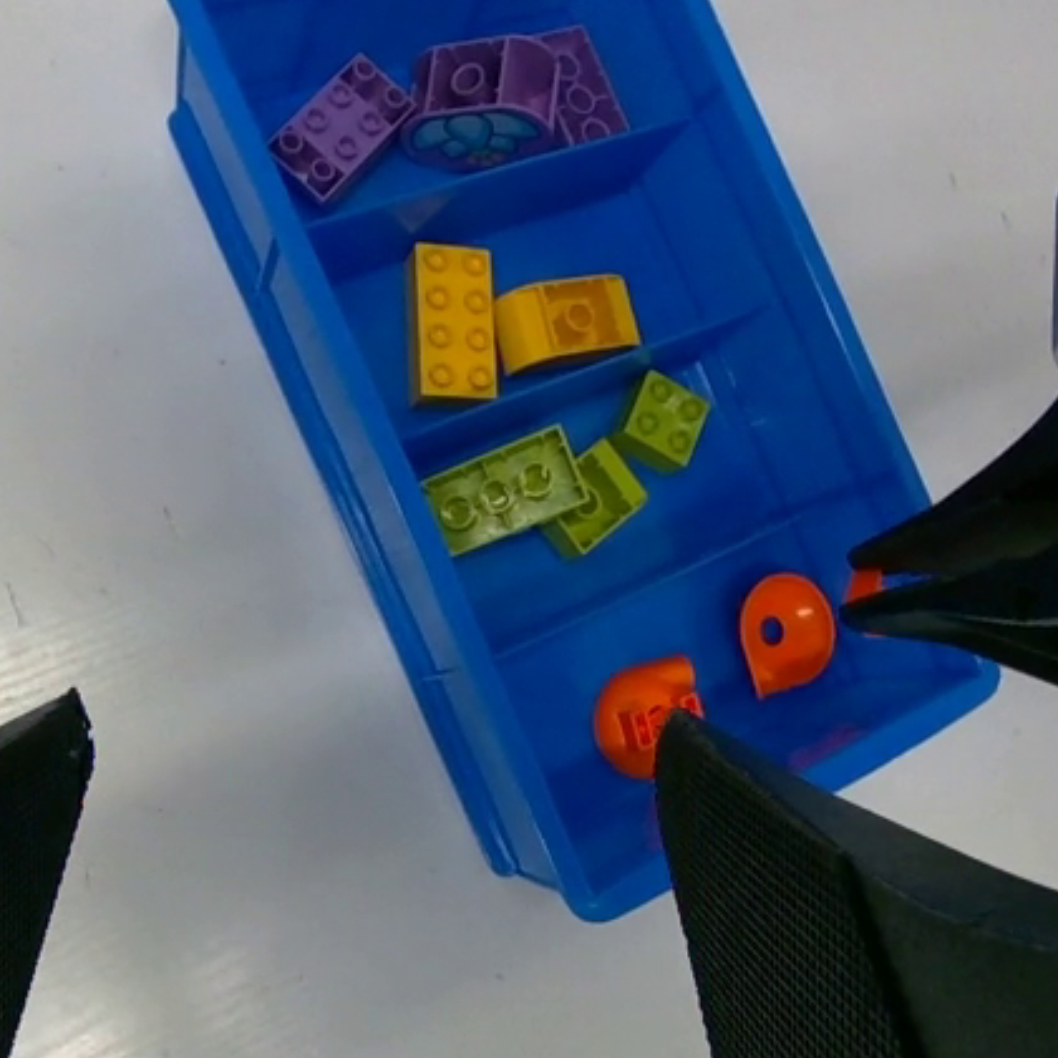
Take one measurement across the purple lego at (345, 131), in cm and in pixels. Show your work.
Real size ~ 3.3 cm
Opposite edges: (314, 100), (374, 160)
Apparent size = sqrt((374 - 314)**2 + (160 - 100)**2) = 85 px
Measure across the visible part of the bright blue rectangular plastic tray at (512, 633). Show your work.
Real size ~ 20.6 cm
Opposite edges: (329, 482), (826, 266)
Apparent size = sqrt((826 - 329)**2 + (482 - 266)**2) = 542 px
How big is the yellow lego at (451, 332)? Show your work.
Real size ~ 6.3 cm
Opposite edges: (448, 249), (454, 400)
Apparent size = sqrt((454 - 448)**2 + (400 - 249)**2) = 151 px
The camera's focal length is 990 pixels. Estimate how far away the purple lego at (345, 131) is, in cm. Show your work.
Distance = focal length * real size / apparent size = 990 * 3.3 / 85 = 38.4 cm
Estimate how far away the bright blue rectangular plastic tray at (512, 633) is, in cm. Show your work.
Distance = focal length * real size / apparent size = 990 * 20.6 / 542 = 37.6 cm
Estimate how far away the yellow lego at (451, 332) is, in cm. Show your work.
Distance = focal length * real size / apparent size = 990 * 6.3 / 151 = 41.3 cm
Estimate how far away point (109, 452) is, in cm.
37.6
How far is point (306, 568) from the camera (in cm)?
39.1
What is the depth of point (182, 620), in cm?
37.6
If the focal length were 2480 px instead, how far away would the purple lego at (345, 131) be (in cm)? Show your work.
Distance = focal length * real size / apparent size = 2480 * 3.3 / 85 = 96.3 cm
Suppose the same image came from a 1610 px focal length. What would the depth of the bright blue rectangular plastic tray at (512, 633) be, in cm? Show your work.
Distance = focal length * real size / apparent size = 1610 * 20.6 / 542 = 61.2 cm
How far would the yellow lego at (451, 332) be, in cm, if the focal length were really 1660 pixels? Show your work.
Distance = focal length * real size / apparent size = 1660 * 6.3 / 151 = 69.3 cm
